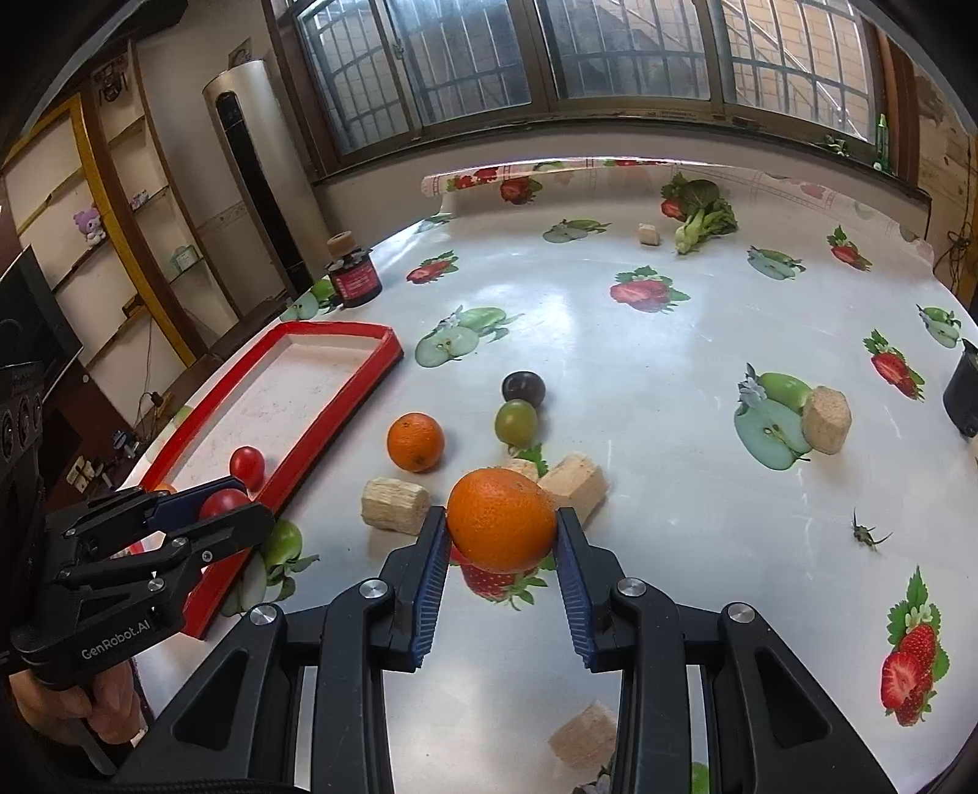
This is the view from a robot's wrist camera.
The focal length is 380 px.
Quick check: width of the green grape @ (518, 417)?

1.0in, roughly.

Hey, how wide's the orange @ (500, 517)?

1.3in, roughly.

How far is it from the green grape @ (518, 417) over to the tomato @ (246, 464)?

~8.2in

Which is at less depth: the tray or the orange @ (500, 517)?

Closer: the orange

